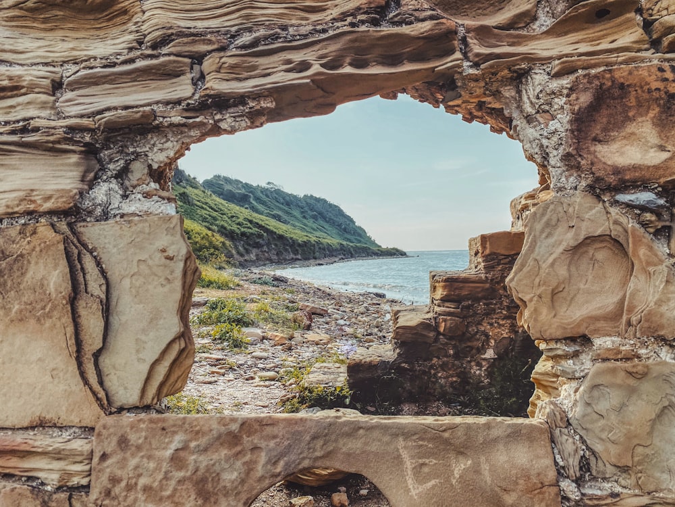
The image puts the sandstone block at pixel [335, 66] at a depth of 1.48 meters.
End to end, the sandstone block at pixel [335, 66] spans about 0.79 meters.
distance from the layered sandstone rock at pixel [450, 332] to the sandstone block at pixel [335, 66] is roughly 2.12 meters
